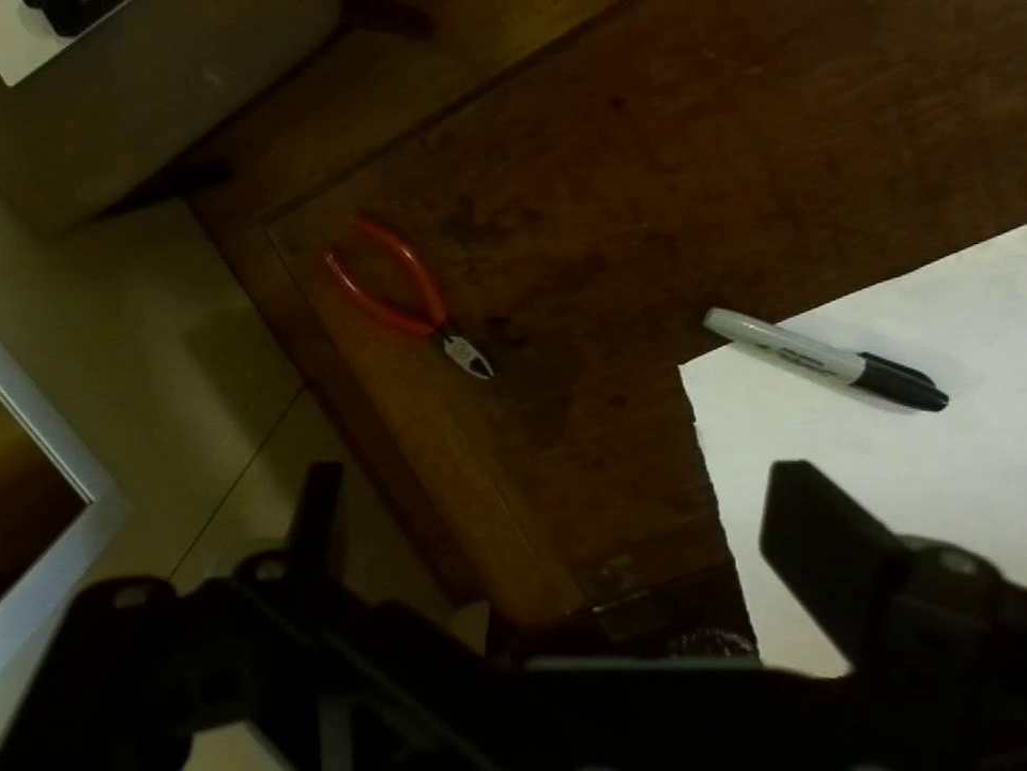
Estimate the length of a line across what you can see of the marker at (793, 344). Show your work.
Physical size ≈ 13.7 cm
Edges: (708, 313), (948, 402)
Size in pixels = √((948 − 708)² + (402 − 313)²) = 256 px
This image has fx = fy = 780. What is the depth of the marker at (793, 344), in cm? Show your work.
Depth = focal length × physical size ÷ size in pixels = 780 × 13.7 ÷ 256 = 41.7 cm
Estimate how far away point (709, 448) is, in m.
0.482
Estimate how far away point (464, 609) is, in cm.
149.5
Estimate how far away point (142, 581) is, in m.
0.110
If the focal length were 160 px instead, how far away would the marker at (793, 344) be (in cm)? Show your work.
Depth = focal length × physical size ÷ size in pixels = 160 × 13.7 ÷ 256 = 8.6 cm
